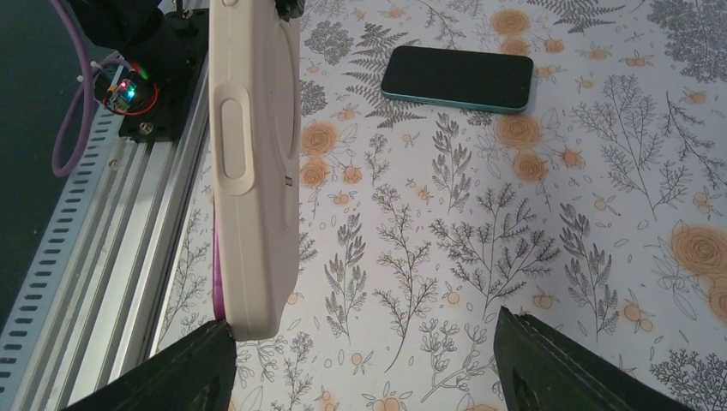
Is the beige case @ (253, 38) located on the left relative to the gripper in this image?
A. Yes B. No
A.

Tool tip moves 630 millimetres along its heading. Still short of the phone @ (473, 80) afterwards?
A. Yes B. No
B.

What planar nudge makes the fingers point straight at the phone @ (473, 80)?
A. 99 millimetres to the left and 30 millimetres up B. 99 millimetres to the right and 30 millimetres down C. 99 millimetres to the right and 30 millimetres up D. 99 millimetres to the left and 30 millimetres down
C.

